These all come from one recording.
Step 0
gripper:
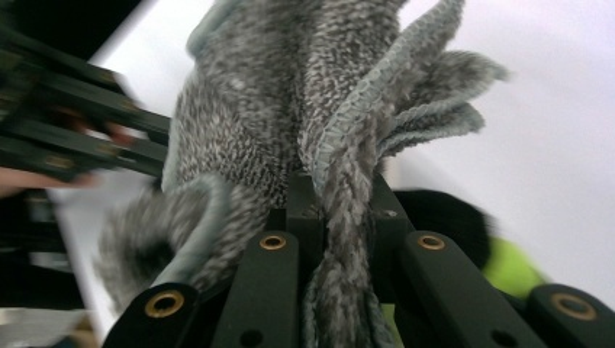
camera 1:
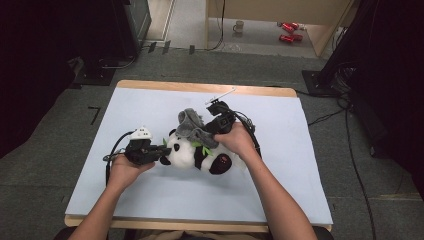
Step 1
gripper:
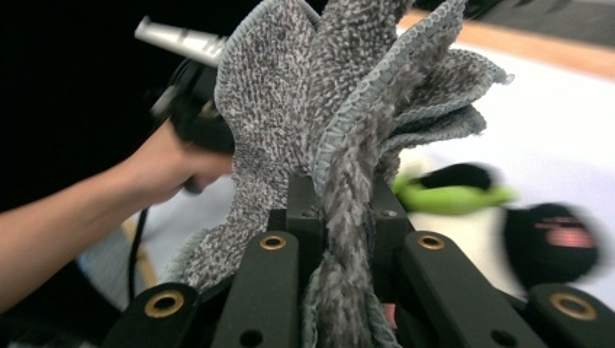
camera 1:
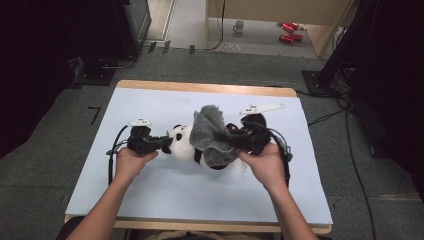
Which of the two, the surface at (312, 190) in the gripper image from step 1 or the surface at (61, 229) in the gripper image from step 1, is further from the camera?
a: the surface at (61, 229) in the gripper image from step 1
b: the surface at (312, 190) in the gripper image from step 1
a
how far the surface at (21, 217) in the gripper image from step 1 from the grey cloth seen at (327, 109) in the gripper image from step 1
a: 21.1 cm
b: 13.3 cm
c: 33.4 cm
c
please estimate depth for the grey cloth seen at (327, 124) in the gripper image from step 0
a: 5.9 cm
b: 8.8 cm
b
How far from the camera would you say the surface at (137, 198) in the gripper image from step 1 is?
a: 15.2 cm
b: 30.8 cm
b
